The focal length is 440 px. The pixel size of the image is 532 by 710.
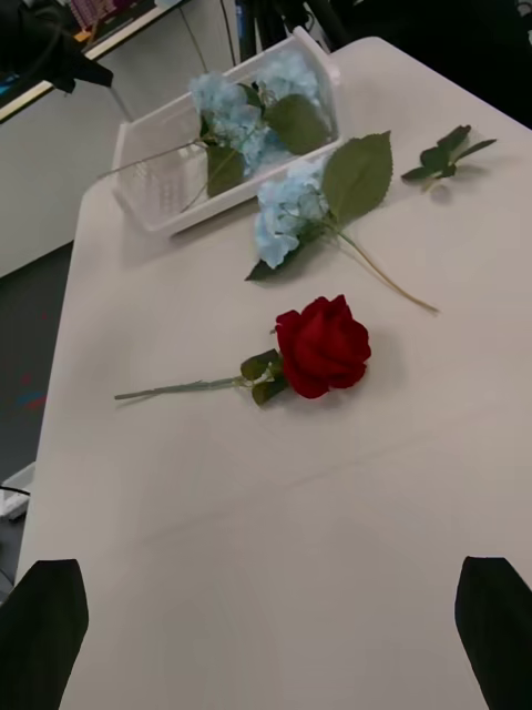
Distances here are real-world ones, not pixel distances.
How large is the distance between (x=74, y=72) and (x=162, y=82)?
1742mm

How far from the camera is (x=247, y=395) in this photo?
1.536 feet

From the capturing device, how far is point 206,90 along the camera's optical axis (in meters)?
0.707

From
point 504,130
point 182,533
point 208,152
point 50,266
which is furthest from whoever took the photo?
point 50,266

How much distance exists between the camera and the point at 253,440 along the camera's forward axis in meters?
0.432

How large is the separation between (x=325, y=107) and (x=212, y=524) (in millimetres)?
587

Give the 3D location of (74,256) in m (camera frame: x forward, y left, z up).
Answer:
(0.836, 0.357, 0.192)

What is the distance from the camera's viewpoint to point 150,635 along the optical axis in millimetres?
359

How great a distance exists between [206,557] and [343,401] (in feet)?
0.615

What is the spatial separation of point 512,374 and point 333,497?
7.27 inches

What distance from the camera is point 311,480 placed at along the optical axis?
0.383 metres

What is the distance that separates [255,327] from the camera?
0.525 meters

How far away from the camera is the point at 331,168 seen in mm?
547

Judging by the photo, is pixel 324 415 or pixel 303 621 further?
pixel 324 415

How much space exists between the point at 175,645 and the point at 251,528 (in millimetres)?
106

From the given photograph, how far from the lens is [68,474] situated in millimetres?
505

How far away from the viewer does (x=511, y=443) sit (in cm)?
33.6

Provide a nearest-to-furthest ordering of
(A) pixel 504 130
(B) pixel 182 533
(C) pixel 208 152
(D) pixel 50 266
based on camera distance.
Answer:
(B) pixel 182 533
(A) pixel 504 130
(C) pixel 208 152
(D) pixel 50 266

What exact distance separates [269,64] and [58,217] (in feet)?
7.125

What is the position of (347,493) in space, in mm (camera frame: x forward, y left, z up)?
(364, -73, -114)

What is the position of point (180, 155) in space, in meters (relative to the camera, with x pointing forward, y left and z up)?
(0.857, 0.159, 0.397)

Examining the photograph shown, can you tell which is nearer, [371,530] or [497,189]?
[371,530]

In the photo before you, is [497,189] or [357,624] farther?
[497,189]
